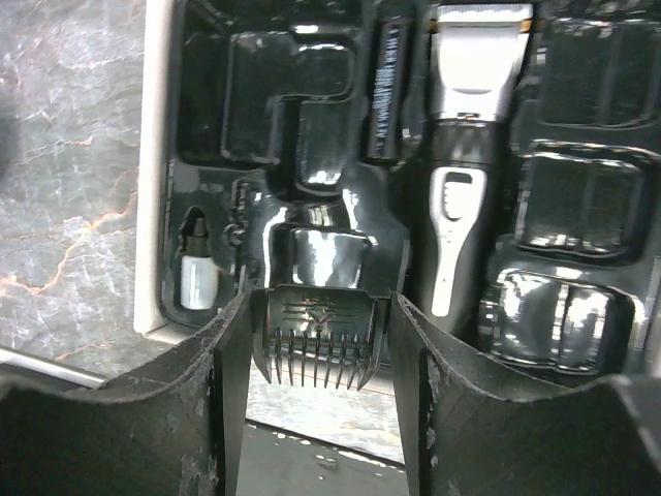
**If a tracker's offset is estimated x minus true x (rightward positive), and it put the estimate on the small white bottle at x=198, y=268 when the truth was the clipper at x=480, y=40, is the offset positive or negative?**
negative

**Using pixel coordinates with the origin at the top-left corner, does the clipper have a smaller x value than the small white bottle at x=198, y=268?**
no

